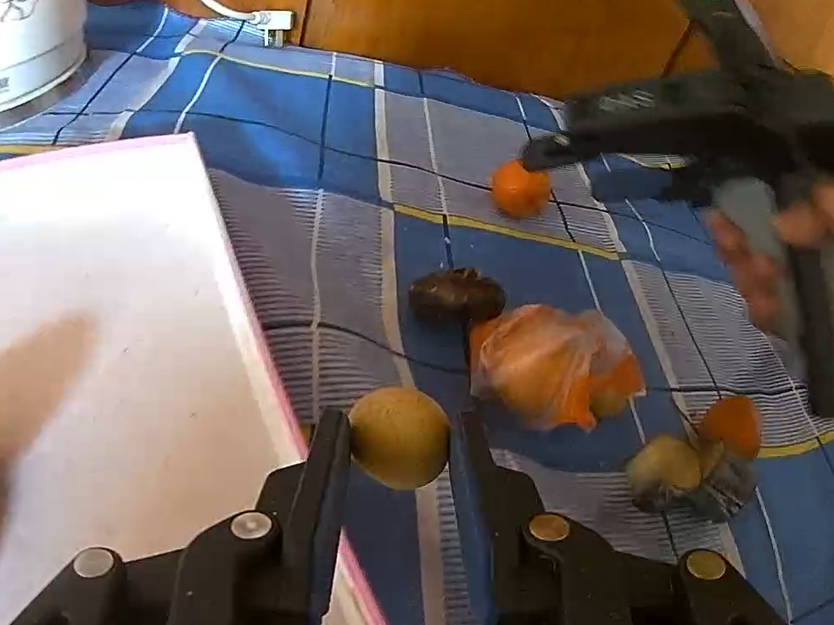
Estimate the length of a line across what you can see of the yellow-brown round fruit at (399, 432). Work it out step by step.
True span ≈ 2.5 cm
Edge pixels: (394, 386), (407, 490)
Apparent span = √((407 - 394)² + (490 - 386)²) = 105 px
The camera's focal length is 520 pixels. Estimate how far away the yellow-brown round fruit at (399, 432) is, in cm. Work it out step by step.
Distance from the camera = focal length × true span / apparent span = 520 × 2.5 / 105 = 12.4 cm
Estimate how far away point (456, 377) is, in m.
0.24
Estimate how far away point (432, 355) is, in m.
0.24
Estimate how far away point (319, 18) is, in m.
0.45
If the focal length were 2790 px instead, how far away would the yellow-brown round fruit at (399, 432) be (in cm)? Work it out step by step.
Distance from the camera = focal length × true span / apparent span = 2790 × 2.5 / 105 = 66.4 cm
